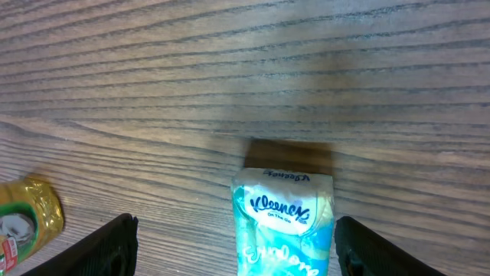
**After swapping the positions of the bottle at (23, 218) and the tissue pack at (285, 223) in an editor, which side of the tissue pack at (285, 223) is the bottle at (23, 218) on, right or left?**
Right

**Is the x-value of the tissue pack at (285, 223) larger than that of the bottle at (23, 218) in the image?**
Yes

